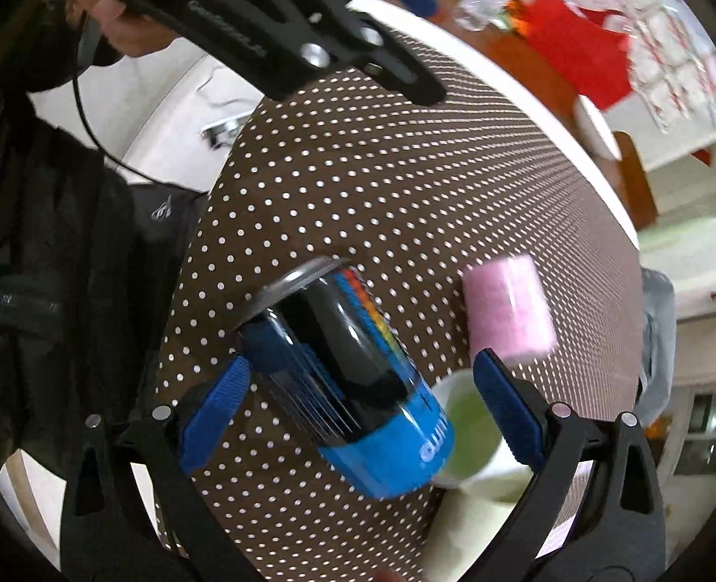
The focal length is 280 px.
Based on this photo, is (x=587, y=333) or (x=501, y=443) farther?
(x=587, y=333)

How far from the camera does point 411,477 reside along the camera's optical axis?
109 millimetres

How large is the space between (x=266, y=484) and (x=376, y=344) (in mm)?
113

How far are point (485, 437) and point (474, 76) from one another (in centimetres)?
37.5

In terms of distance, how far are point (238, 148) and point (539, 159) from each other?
324 mm

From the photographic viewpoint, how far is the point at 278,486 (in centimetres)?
13.2

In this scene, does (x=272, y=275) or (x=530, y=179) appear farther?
(x=530, y=179)

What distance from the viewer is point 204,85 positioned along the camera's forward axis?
69.9 centimetres

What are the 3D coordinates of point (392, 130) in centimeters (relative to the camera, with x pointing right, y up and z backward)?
(2.6, 12.1, -18.7)

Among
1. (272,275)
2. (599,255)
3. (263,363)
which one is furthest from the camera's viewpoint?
(599,255)

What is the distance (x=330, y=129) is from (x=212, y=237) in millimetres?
106

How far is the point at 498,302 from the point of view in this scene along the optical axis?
161 millimetres

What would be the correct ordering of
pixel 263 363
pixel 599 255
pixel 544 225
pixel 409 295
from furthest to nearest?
pixel 599 255 > pixel 544 225 > pixel 409 295 > pixel 263 363

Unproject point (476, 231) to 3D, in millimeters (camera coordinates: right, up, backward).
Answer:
(92, 46, -202)

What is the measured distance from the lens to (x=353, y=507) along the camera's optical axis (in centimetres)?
14.5

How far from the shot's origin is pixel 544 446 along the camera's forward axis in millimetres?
58

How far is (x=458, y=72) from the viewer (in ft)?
0.776

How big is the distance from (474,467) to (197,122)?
104.3cm

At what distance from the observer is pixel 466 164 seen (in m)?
0.210

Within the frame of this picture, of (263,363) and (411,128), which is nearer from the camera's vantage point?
(263,363)

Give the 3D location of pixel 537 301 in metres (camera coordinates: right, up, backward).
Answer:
(0.115, -0.008, -0.155)

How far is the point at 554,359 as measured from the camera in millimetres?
224

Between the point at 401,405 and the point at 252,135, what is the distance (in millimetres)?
174
